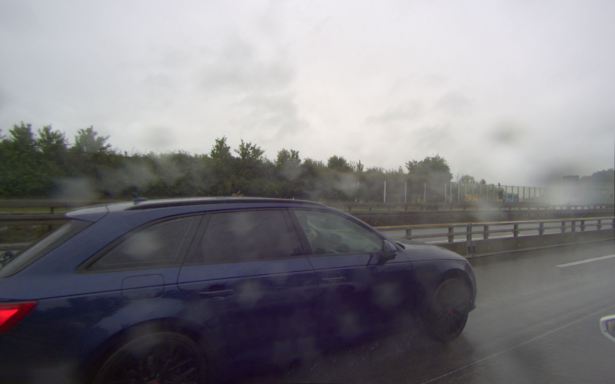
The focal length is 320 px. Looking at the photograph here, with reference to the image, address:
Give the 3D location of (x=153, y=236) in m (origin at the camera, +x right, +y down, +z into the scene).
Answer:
(-1.06, 0.27, 2.14)

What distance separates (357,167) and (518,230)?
45.4m

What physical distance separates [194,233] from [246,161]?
39.3 metres

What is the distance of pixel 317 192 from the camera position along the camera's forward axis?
44.7 m

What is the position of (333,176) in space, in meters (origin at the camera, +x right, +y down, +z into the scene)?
(3.66, -2.62, 49.39)

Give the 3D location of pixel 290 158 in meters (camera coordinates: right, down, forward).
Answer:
(-2.75, -4.93, 45.05)

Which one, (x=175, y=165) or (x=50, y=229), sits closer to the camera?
(x=50, y=229)

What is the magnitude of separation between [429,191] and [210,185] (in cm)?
3453

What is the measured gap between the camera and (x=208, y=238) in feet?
7.39

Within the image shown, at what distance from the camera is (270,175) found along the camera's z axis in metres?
42.3

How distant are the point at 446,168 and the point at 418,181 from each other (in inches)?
368

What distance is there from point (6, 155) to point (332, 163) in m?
41.9

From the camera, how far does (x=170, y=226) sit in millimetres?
2190

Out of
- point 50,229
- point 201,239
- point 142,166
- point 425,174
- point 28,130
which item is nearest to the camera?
point 50,229

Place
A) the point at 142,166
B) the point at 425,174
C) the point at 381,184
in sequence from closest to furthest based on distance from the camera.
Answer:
the point at 142,166 → the point at 381,184 → the point at 425,174

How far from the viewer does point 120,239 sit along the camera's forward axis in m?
1.94

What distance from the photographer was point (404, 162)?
61523 mm

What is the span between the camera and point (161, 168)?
3474cm

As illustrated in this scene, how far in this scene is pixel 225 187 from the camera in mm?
35944

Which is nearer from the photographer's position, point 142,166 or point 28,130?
point 28,130

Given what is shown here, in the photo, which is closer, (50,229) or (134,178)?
(50,229)

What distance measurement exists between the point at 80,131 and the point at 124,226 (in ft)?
123

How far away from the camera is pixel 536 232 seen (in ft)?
29.9
